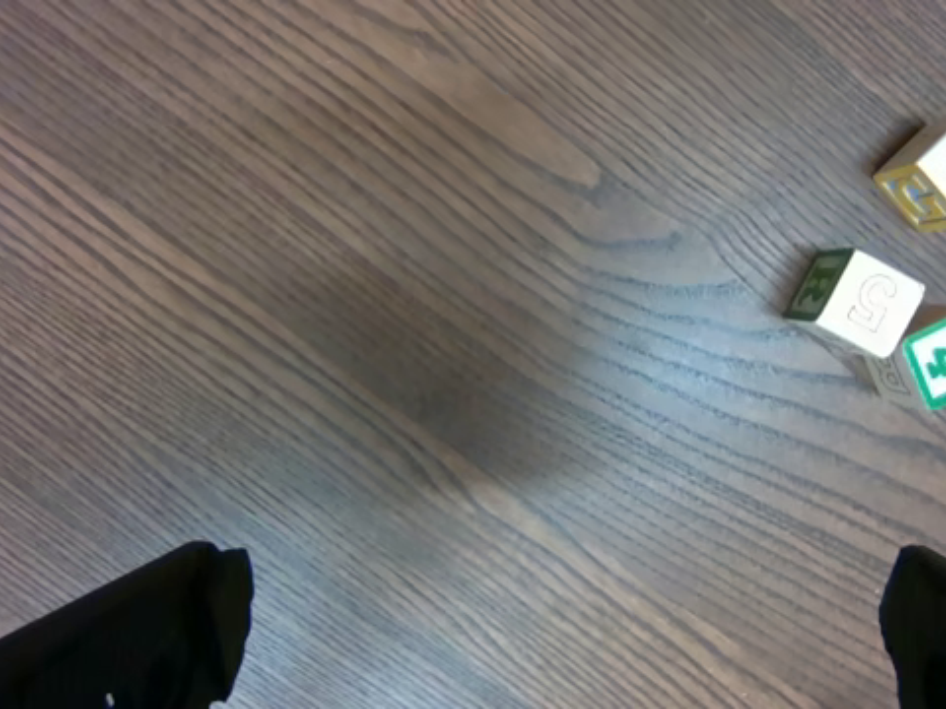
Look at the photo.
Query: How far is the pale picture cube at (858, 298) from me, looking through this camera? Reply in plain English.
Result: The depth is 225 mm.
Query: Does the pale picture cube at (858, 298) fit in 21 mm of space side to side? (Y/N)
Result: N
